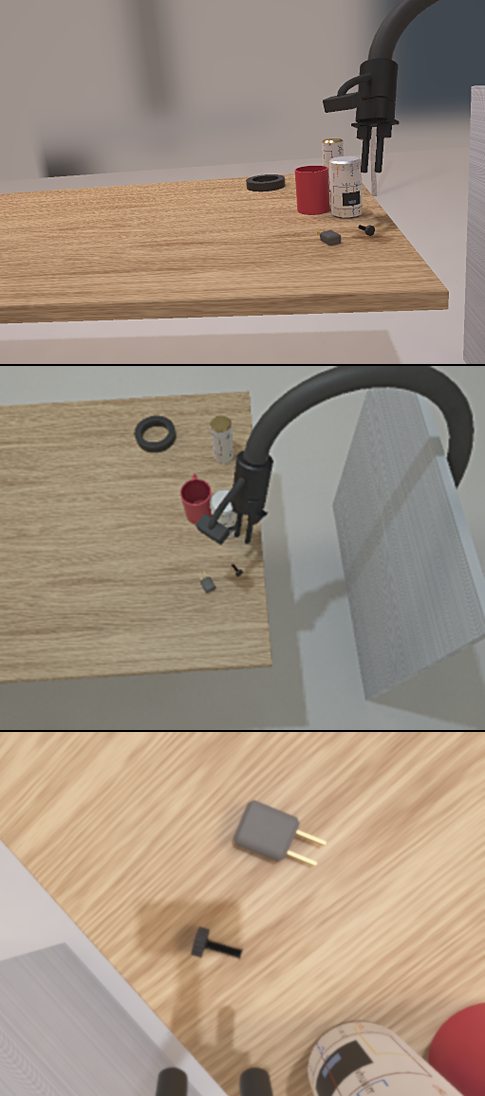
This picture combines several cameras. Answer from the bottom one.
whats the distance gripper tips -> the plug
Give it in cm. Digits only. 13.9
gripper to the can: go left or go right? right
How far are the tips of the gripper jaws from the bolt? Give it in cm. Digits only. 10.5
